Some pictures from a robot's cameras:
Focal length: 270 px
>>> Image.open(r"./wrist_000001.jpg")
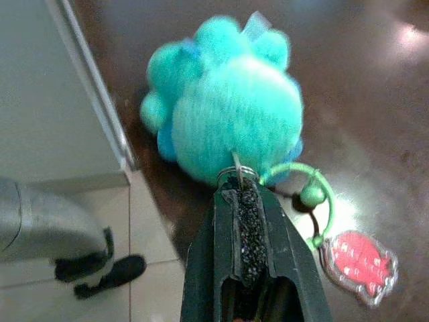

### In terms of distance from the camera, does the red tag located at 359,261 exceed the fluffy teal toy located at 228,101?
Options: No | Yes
Yes

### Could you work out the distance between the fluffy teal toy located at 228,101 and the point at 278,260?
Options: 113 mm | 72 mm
72 mm

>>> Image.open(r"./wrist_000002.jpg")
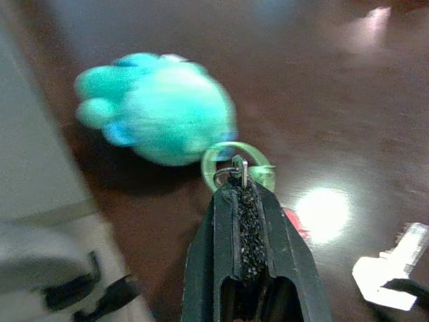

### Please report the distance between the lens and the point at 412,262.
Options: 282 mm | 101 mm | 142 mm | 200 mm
142 mm

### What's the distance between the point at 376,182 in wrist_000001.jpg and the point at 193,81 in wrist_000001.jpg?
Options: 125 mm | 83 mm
125 mm

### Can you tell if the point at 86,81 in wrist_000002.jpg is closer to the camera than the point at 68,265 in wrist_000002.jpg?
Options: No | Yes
Yes

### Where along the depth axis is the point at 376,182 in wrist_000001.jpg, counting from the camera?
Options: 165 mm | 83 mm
165 mm

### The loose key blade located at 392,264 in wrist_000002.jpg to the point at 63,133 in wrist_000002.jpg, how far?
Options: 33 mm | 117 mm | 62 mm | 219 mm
219 mm

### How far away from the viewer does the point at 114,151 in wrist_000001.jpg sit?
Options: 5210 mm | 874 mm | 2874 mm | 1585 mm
874 mm

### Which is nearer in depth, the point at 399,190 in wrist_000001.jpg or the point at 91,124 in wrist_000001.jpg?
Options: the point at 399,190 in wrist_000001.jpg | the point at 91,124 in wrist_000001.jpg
the point at 399,190 in wrist_000001.jpg

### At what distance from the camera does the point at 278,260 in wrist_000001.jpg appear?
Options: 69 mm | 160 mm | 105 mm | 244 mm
69 mm

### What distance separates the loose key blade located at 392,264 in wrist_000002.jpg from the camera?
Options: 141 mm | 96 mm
141 mm

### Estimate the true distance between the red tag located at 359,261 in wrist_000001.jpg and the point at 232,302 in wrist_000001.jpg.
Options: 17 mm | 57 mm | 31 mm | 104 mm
104 mm

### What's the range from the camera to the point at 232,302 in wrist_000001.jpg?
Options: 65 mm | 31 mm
65 mm

